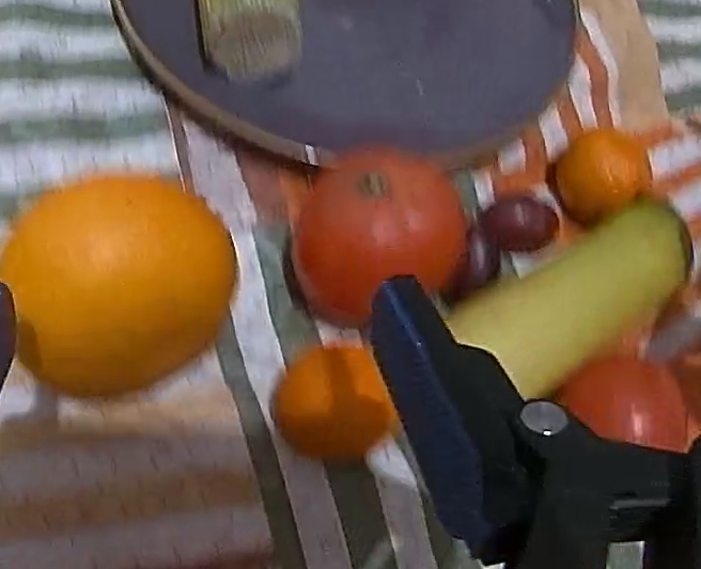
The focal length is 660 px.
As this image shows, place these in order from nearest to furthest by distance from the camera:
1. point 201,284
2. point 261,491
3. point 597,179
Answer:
point 201,284 → point 261,491 → point 597,179

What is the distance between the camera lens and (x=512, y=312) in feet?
0.599

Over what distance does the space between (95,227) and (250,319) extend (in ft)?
0.214

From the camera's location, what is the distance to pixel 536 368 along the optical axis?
7.12 inches

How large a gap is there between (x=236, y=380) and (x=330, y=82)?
114 millimetres

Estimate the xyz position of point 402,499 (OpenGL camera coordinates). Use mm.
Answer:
(17, -61, -180)

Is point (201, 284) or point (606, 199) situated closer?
point (201, 284)

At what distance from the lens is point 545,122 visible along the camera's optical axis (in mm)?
245

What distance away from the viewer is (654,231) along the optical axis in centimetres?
19.9

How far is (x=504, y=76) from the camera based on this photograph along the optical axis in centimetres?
24.4

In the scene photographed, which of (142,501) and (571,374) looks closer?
(142,501)

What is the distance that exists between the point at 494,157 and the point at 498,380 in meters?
0.154

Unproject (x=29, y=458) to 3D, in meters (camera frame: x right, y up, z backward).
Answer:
(-0.084, -0.052, -0.162)

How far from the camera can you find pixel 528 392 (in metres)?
0.181

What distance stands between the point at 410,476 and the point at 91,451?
88mm

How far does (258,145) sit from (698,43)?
24.9 centimetres

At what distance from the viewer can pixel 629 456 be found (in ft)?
0.272

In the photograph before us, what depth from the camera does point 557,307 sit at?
0.185m

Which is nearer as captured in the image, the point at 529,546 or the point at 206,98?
the point at 529,546

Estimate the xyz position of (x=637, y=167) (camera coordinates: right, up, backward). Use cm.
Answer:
(10.6, 3.6, -22.1)

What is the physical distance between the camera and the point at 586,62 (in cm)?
25.9

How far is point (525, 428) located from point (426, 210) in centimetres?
9.9

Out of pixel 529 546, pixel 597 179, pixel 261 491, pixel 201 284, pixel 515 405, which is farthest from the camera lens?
pixel 597 179
